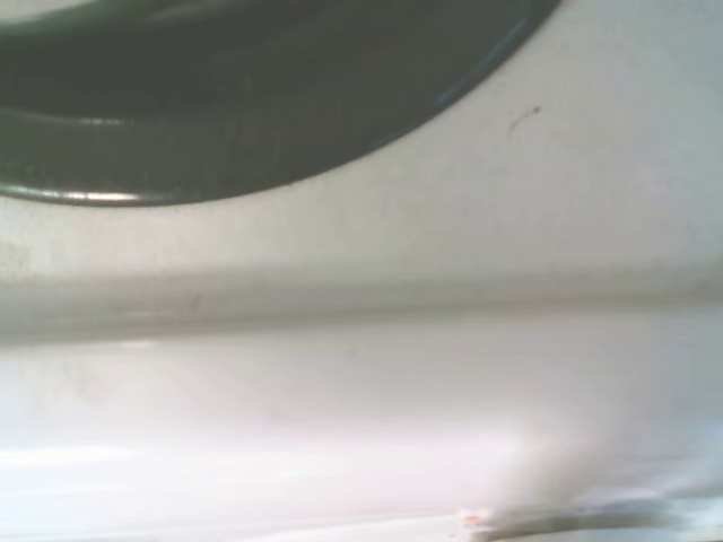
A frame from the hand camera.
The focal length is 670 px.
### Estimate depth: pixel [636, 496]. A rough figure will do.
13 centimeters

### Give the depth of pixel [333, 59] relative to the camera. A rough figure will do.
12 centimeters

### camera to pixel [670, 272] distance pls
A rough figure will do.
12 centimeters

